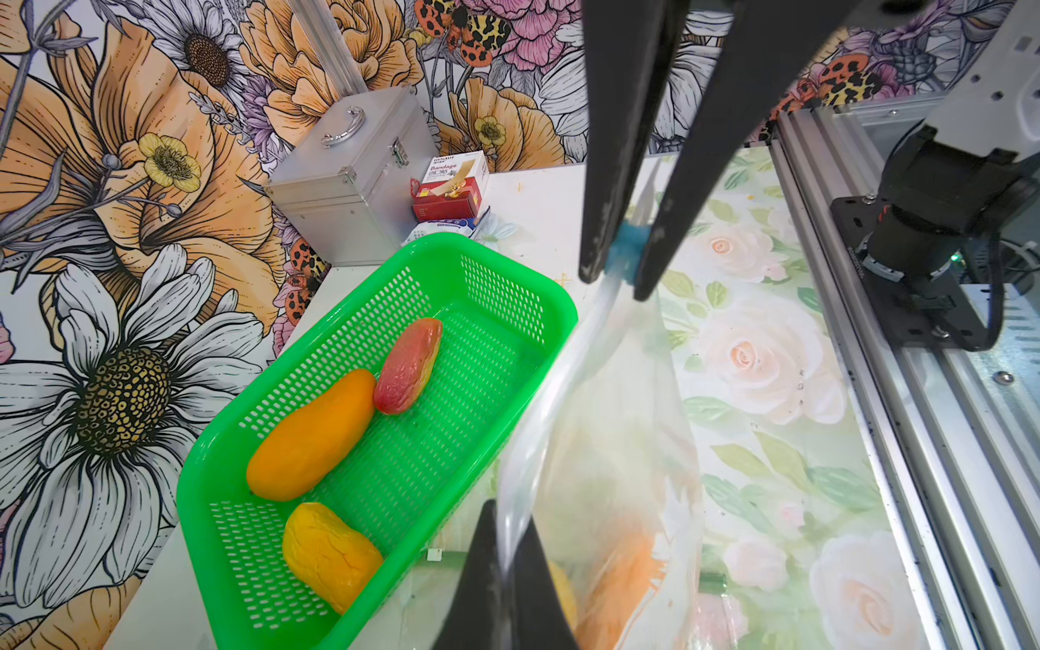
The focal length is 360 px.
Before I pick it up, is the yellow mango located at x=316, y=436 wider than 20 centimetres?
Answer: nope
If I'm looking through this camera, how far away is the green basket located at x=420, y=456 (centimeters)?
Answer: 41.0 centimetres
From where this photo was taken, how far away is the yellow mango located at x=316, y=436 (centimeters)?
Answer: 38.7 centimetres
